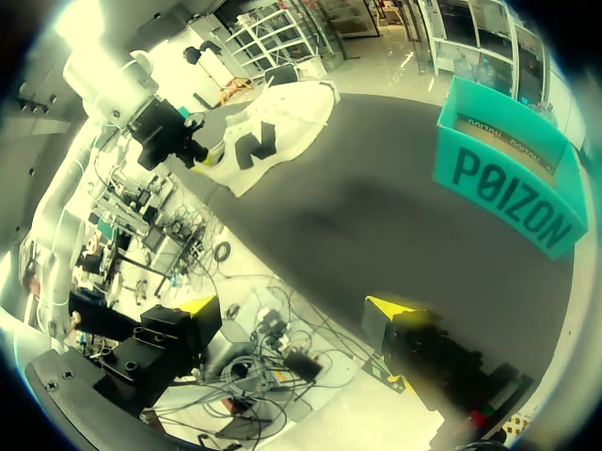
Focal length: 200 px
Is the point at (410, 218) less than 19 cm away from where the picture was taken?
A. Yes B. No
B
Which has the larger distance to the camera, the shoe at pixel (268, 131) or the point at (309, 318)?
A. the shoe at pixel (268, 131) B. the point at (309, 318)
B
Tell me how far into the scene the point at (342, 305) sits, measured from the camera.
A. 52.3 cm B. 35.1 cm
B
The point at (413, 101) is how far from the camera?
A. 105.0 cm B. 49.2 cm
B
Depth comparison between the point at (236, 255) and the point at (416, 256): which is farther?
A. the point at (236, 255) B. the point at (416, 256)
A
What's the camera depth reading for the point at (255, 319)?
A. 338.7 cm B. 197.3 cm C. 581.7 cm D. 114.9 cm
D
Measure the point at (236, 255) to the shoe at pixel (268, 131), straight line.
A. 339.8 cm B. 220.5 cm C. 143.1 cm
C
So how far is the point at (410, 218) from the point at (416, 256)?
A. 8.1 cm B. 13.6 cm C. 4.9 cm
A
